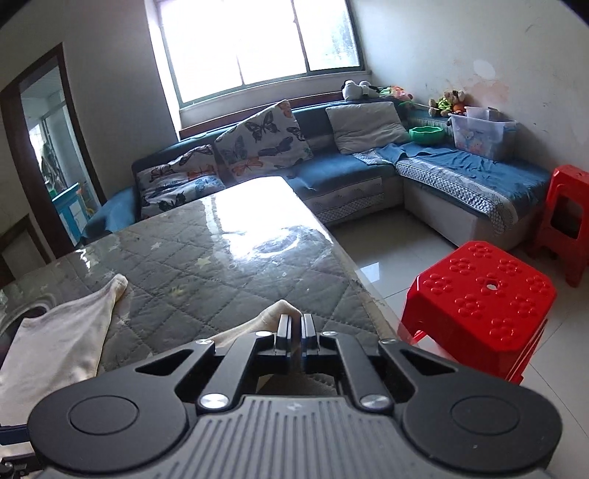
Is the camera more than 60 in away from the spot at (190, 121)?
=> yes
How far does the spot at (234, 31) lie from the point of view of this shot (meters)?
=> 2.053 m
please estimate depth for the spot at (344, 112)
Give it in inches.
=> 74.4 in
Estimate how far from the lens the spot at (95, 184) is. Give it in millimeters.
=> 1808 mm
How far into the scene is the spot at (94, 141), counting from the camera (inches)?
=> 64.6 in
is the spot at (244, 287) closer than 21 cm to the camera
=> no
